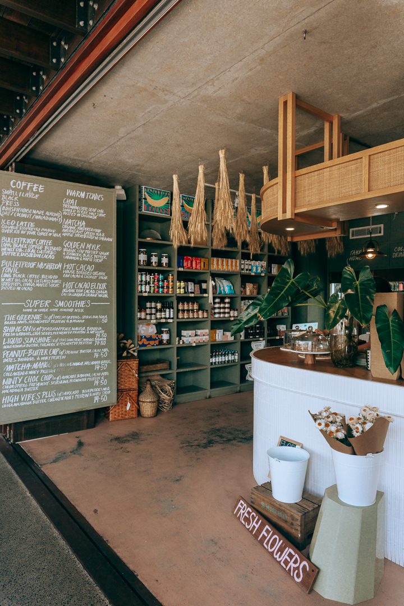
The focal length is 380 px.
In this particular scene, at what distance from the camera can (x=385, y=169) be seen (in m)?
2.29

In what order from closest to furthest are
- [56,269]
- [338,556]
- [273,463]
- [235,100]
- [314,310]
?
[338,556] < [273,463] < [235,100] < [56,269] < [314,310]

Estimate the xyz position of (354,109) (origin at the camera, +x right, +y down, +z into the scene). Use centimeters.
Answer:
(115, -146, 290)

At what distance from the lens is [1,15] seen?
228cm

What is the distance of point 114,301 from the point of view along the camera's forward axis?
4.23 metres

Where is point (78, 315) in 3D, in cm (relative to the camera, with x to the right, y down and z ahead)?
(-128, 13, 397)

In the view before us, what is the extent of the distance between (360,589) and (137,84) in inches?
122

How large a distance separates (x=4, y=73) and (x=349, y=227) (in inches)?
220

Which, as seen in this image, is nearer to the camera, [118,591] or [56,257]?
[118,591]

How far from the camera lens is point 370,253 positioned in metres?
5.39

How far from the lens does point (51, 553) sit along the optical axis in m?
2.11

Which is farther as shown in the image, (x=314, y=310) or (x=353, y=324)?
(x=314, y=310)

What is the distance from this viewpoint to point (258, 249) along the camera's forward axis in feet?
14.4

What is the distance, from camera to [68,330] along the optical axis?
390 centimetres

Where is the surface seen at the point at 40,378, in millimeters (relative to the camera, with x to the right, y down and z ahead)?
(-1577, 735, 3730)

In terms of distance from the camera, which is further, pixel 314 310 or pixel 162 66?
pixel 314 310

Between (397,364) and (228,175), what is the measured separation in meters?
3.07

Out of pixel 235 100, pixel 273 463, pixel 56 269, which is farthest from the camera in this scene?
pixel 56 269

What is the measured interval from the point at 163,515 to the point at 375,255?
4.48 metres

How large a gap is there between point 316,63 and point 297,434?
90.9 inches

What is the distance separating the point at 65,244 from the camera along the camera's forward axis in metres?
3.89

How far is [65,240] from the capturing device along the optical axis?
153 inches

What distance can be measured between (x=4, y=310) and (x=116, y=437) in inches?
64.5
